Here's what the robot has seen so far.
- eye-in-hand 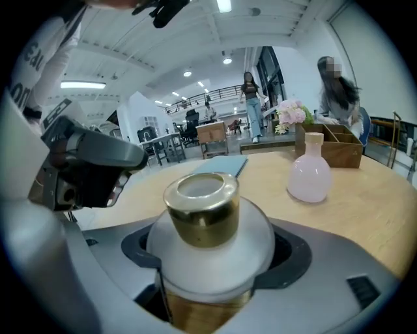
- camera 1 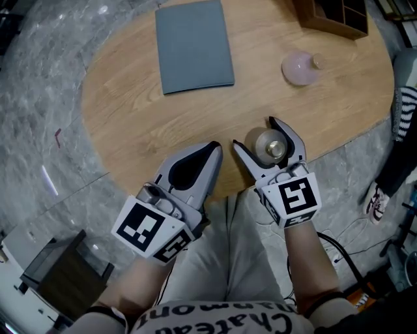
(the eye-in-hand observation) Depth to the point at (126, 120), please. 2.58 m
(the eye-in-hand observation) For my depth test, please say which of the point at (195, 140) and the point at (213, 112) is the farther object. the point at (213, 112)
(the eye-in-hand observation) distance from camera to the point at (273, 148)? 1.74 m
